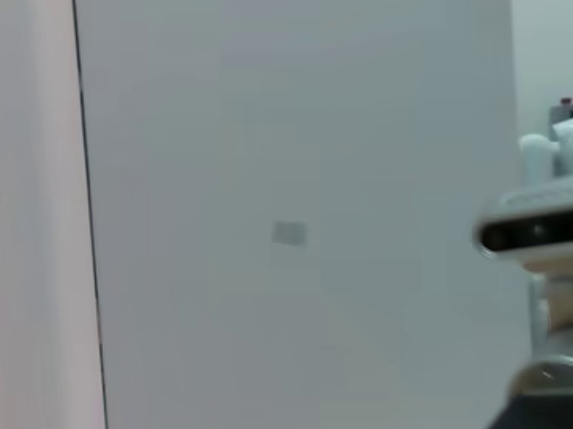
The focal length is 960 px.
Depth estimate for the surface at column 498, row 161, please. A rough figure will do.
84 cm

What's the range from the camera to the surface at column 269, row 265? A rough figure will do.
88 cm

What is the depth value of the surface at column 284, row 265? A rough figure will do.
88 cm

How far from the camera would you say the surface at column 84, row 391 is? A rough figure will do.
89 cm

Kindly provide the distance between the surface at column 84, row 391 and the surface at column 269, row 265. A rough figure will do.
21 cm

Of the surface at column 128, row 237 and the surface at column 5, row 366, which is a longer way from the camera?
the surface at column 128, row 237

